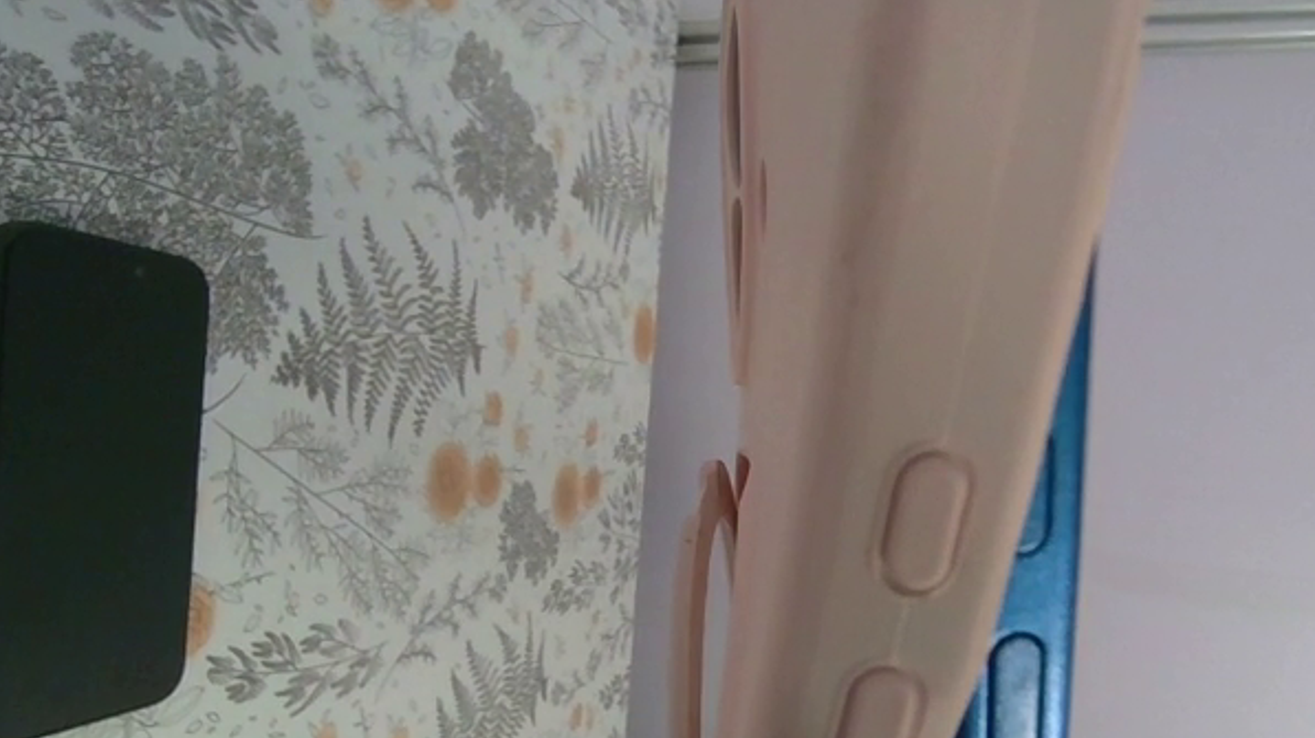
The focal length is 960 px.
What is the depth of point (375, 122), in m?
0.410
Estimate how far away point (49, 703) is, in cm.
27.6
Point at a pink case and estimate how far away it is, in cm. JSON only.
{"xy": [930, 71], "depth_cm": 4.1}
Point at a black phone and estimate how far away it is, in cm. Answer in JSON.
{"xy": [87, 302], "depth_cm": 27.5}
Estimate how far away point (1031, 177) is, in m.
0.043
